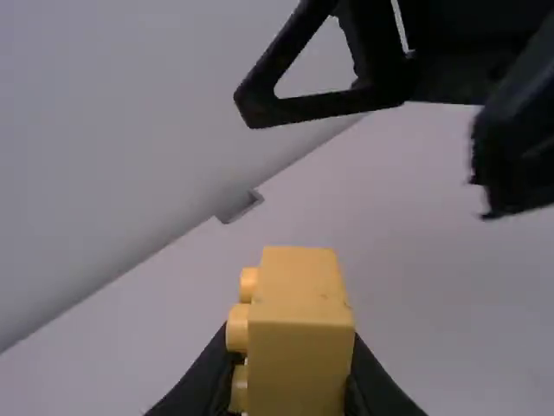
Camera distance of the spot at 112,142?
The camera is 360 mm from the spot at 112,142.
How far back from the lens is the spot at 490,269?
Depth: 336 mm.
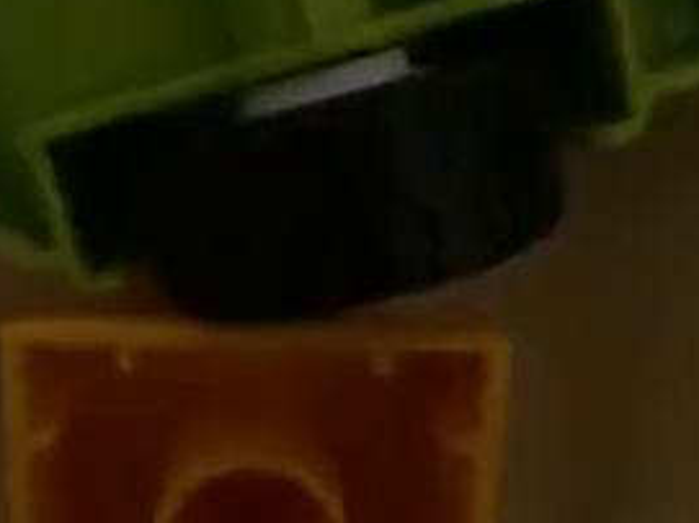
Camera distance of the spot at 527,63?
The camera is 64 mm from the spot at 527,63.
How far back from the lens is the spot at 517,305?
Depth: 93 mm.
